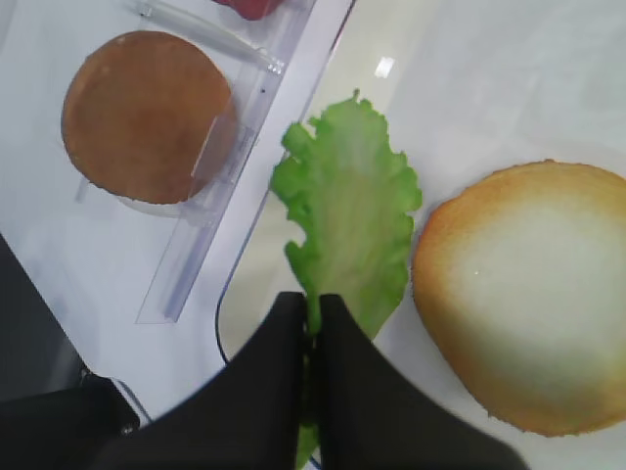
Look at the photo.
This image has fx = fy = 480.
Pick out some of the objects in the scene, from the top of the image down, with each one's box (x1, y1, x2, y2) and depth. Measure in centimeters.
1. white cutting board: [219, 0, 626, 470], 21.3 cm
2. clear plastic holder: [122, 0, 314, 324], 29.3 cm
3. white cutting board: [0, 0, 349, 418], 40.0 cm
4. round bread bun: [62, 31, 235, 204], 25.3 cm
5. round bread bun: [412, 161, 626, 437], 17.6 cm

